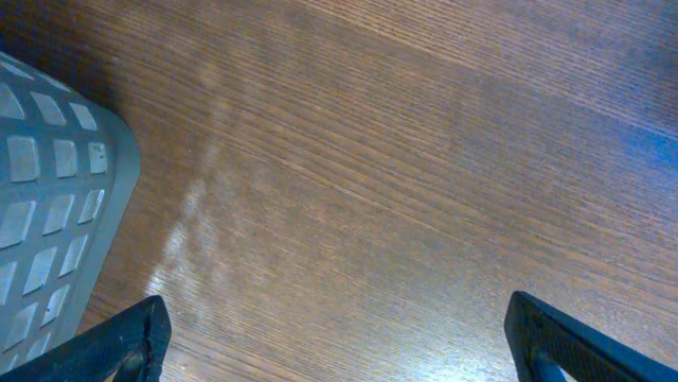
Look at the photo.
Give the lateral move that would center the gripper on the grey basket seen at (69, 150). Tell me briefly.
Approximately 14.0 cm to the left.

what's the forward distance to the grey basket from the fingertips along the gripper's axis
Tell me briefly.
About 9.8 cm.

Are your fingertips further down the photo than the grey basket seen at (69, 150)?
Yes.

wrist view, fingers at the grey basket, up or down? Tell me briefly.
Direction: up.

